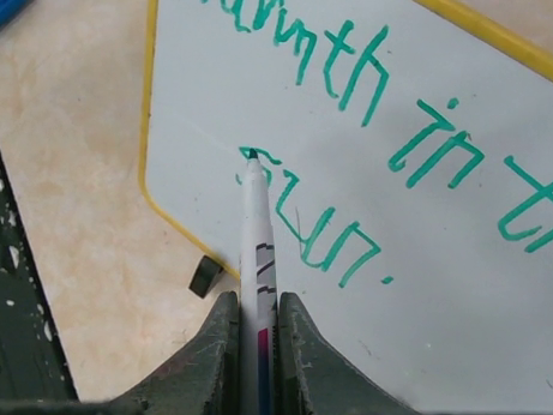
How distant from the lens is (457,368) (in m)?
0.254

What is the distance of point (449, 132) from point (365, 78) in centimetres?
3.9

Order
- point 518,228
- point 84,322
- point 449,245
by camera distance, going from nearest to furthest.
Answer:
point 518,228, point 449,245, point 84,322

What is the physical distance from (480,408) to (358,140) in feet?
0.497

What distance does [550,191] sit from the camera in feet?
0.604

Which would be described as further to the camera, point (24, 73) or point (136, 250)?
point (24, 73)

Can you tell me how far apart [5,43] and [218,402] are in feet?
1.489

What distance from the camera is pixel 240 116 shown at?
262mm

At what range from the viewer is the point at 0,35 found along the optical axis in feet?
1.437

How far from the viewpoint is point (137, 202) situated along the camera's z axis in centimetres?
38.7

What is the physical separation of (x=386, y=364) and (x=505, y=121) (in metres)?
0.158

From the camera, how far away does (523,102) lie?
17.6 centimetres

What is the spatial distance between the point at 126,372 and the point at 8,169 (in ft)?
0.618

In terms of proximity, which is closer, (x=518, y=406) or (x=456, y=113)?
(x=456, y=113)

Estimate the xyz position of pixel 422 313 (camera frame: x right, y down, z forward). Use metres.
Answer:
(0.072, 0.052, 0.251)

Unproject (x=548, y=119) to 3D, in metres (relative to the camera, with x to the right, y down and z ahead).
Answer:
(0.091, -0.029, 0.173)

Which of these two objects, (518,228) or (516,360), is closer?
(518,228)

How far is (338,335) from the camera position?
301 mm

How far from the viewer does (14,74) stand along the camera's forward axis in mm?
428

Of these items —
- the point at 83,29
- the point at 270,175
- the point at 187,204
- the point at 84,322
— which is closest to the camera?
the point at 270,175

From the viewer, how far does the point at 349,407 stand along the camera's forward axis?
71 millimetres

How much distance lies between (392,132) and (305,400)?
157 millimetres

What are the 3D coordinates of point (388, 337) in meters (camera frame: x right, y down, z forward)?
(0.060, 0.070, 0.275)
